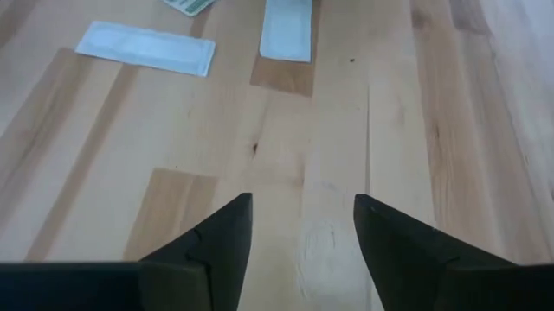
**Question:** Give the along-axis distance from the fingertip plane to the small white packet seen at (133,46).
**Answer:** 12.0 cm ahead.

**Question:** Gripper-frame vertical error to the small white packet seen at (133,46)?
**Answer:** Just 5.9 cm up.

**Question:** Do I correct left or right to get aligned with the small white packet seen at (133,46)?
**Answer:** Left, I think.

